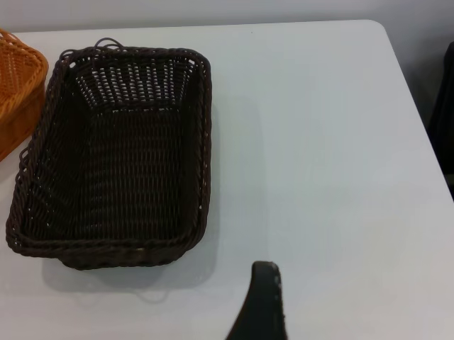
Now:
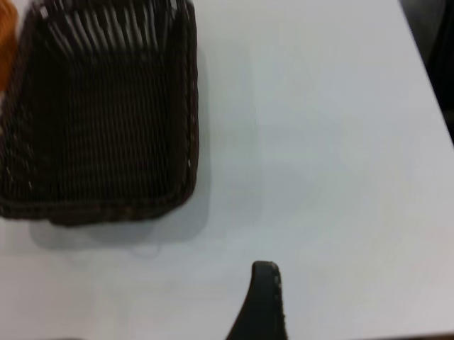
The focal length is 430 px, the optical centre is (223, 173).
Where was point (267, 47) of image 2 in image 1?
[277, 104]
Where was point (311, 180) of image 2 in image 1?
[319, 230]
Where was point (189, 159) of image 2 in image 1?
[200, 204]
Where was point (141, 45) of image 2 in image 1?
[160, 99]
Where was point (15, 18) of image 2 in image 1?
[46, 71]
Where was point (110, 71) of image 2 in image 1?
[129, 121]
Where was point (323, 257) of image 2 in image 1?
[330, 307]
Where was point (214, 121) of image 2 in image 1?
[226, 170]
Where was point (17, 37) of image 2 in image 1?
[47, 87]
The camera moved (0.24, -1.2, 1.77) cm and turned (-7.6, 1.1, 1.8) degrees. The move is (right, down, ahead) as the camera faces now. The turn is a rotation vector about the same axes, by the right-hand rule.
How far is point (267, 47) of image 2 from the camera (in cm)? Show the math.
In image 1: (277, 104)
Lens distortion: small
Without the rotation = (277, 104) rotated by (7.6, -1.1, -1.8) degrees = (267, 42)
Shift in y = 42 - 47 = -5 px, too small to triangulate
Depth ≈ 59.0 cm
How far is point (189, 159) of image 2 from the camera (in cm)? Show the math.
In image 1: (200, 204)
Lens distortion: small
Without the rotation = (200, 204) rotated by (7.6, -1.1, -1.8) degrees = (192, 148)
Shift in y = 148 - 159 = -11 px
Pixels from centre = 148 - 173 = -25 px
Depth = (focal length × move down - pixels from centre × move ahead) / shift = (430 × (-1.2) - (-25) × 1.77) / (-11) = (-516 - (-44.25)) / (-11) = -471.75 / (-11) = 42.9 cm
